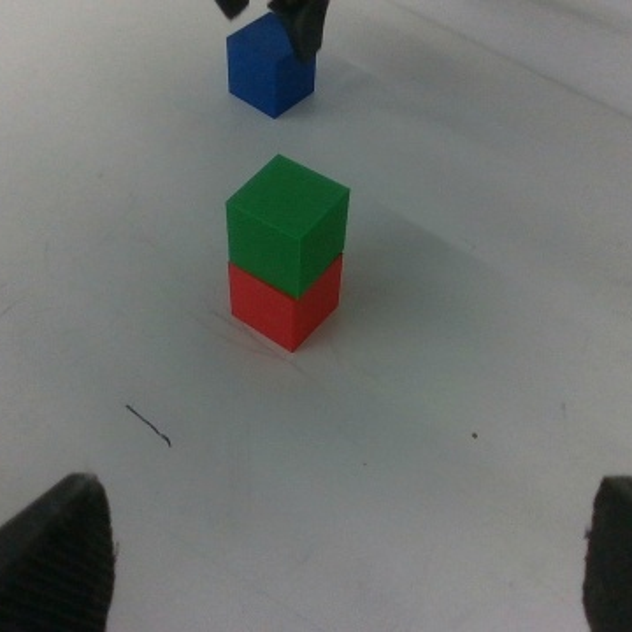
Prompt: Tell me the gap between the fingertips and the red cube @ x=283, y=306. (Unit: inches)
Response: approximately 14.0 inches

Prompt: What side-to-side motion aligns the claw with the green cube @ x=287, y=222 in inches?
Response: left: 0.8 inches

Prompt: What's the distance to the green cube @ x=287, y=222 from the camera position in inches?
Response: approximately 16.5 inches

